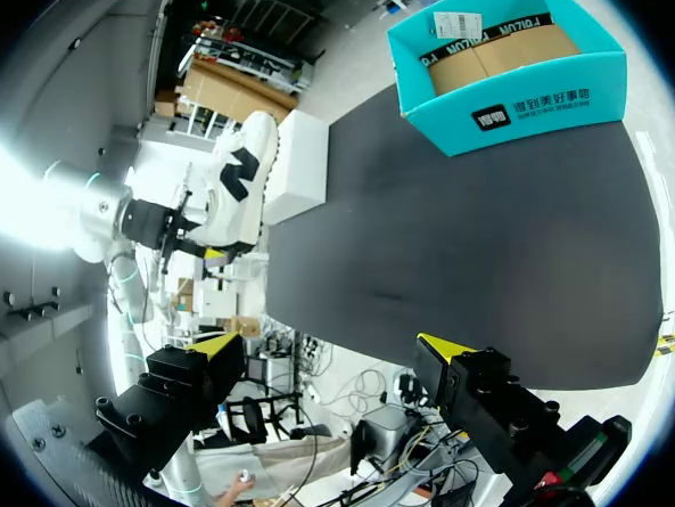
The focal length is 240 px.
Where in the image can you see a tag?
(457, 23)

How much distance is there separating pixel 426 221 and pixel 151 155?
5742 millimetres

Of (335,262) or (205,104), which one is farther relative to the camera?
(205,104)

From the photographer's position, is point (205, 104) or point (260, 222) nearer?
point (260, 222)

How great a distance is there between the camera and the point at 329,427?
5.324ft

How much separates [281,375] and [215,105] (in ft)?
12.545

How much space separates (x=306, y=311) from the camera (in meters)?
0.733

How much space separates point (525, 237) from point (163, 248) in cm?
57.0

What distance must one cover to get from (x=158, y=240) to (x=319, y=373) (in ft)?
6.142

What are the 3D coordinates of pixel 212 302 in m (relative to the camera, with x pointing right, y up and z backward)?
(-2.054, -0.808, -3.534)

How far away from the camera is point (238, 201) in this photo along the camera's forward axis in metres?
0.368

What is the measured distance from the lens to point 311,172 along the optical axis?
70.0cm

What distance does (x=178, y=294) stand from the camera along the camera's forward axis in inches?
141.11

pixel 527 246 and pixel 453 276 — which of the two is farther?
pixel 453 276

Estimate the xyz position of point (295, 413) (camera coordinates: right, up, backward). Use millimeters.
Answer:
(-393, -1529, -1923)

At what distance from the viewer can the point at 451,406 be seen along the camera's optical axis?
0.241ft

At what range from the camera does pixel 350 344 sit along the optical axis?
565 millimetres

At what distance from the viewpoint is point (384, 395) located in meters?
1.280
